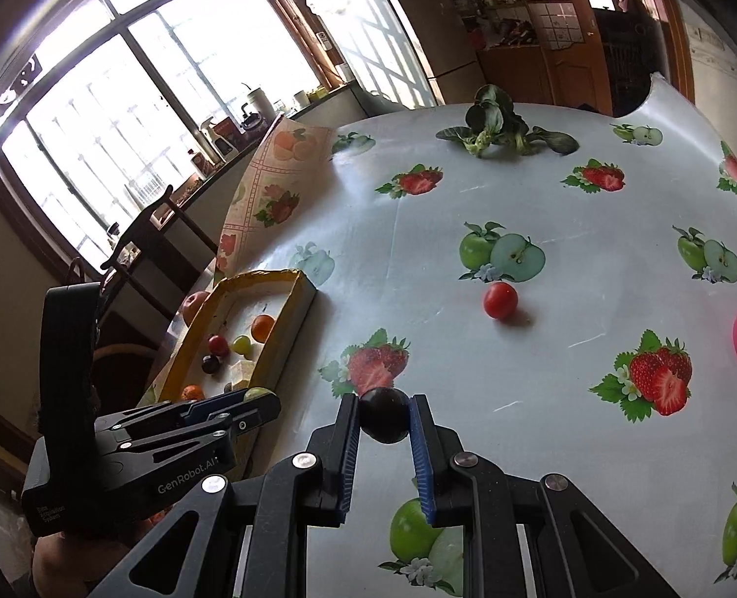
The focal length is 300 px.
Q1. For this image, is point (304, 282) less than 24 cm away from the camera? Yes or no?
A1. no

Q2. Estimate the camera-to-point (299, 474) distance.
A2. Depth: 7 cm.

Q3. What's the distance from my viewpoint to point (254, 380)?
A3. Its depth is about 29 cm.

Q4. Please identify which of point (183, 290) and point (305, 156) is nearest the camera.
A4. It looks like point (305, 156) is nearer.

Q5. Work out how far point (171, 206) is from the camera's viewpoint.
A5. Close to 107 cm.

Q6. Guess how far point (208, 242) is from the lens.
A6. Roughly 122 cm from the viewpoint.

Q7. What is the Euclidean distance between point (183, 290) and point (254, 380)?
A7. They're about 114 cm apart.

